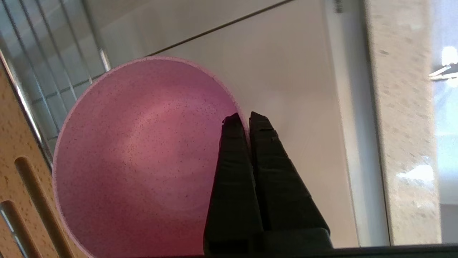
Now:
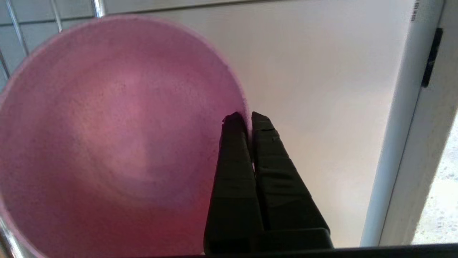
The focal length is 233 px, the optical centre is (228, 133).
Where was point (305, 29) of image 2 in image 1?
[235, 41]
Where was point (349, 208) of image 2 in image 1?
[319, 176]
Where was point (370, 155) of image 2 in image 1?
[316, 124]
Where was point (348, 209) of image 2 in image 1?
[318, 177]
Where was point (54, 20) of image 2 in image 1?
[89, 79]
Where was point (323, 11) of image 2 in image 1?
[241, 25]
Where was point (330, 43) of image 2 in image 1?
[254, 45]
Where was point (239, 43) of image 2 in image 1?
[197, 62]
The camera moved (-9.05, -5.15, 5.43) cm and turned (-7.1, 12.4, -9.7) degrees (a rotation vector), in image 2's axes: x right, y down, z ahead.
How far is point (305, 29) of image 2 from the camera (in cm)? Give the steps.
Same point in image 1: (235, 41)
Lens distortion: small
With the camera's turn undone = (235, 41) rotated by (7.1, -12.4, 9.7) degrees = (202, 3)
Parallax in x = 202 - 305 = -103 px
Pixels from centre = 202 - 228 = -26 px
Depth = (focal length × move right - pixels from centre × move ahead) / parallax = (233 × (-9.05) - (-26) × 5.43) / (-103) = (-2108.65 - (-141.18)) / (-103) = -1967.47 / (-103) = 19.1 cm
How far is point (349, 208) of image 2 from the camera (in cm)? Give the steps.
Same point in image 1: (319, 176)
Lens distortion: small
With the camera's turn undone = (319, 176) rotated by (7.1, -12.4, 9.7) degrees = (258, 155)
Parallax in x = 258 - 349 = -91 px
Pixels from centre = 258 - 228 = 30 px
Depth = (focal length × move right - pixels from centre × move ahead) / parallax = (233 × (-9.05) - 30 × 5.43) / (-91) = (-2108.65 - 162.9) / (-91) = -2271.55 / (-91) = 25.0 cm
